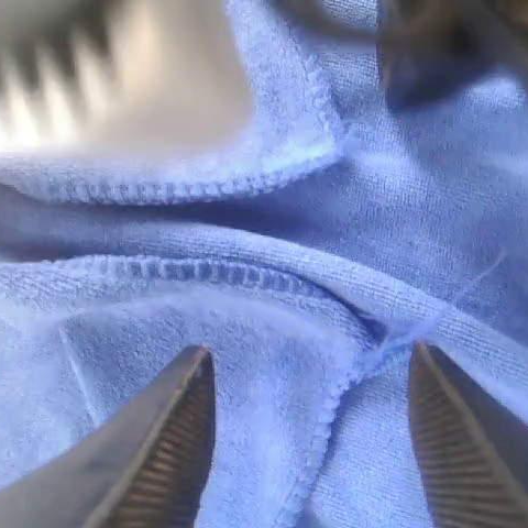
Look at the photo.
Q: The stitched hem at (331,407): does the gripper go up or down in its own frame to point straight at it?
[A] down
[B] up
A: [A] down
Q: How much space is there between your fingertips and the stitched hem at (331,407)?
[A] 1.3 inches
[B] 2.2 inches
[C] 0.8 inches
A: [B] 2.2 inches
